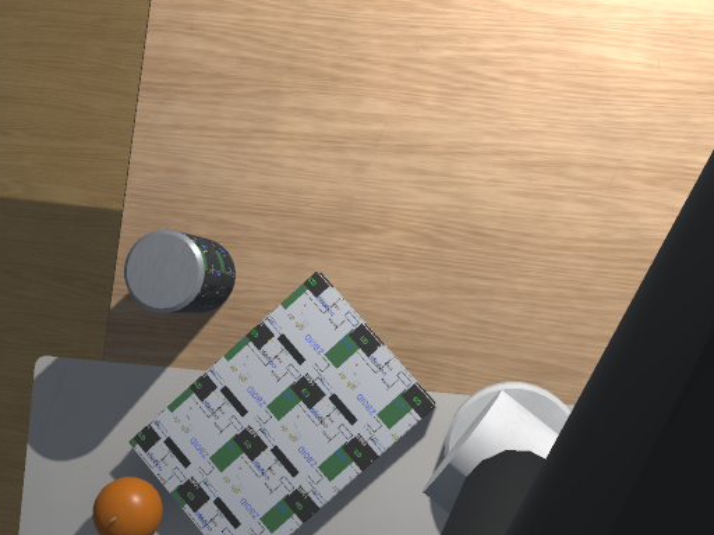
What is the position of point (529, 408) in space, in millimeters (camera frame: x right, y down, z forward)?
(155, 127, 872)

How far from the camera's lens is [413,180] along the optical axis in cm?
93.3

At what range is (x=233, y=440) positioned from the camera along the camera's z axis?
3.023ft

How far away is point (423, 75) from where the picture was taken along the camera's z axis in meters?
0.936

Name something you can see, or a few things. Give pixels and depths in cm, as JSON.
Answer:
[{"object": "book", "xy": [282, 424], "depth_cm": 91.5}, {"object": "can", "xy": [179, 273], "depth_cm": 84.9}]

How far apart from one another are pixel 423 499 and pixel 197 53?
0.492 metres

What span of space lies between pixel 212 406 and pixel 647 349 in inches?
28.95

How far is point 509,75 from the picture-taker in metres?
0.924

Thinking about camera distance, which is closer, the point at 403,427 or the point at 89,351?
the point at 403,427

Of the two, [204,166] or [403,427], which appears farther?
[204,166]

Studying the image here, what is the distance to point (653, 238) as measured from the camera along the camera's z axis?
2.945 ft

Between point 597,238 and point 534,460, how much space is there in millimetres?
309

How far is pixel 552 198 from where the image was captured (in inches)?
35.94

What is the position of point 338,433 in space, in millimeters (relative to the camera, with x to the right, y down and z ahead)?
(-18, 156, 907)

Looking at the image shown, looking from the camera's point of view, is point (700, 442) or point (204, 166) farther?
point (204, 166)

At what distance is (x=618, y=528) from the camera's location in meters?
0.207

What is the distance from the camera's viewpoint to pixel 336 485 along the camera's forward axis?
0.905 metres

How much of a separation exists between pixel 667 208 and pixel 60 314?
1.225 metres
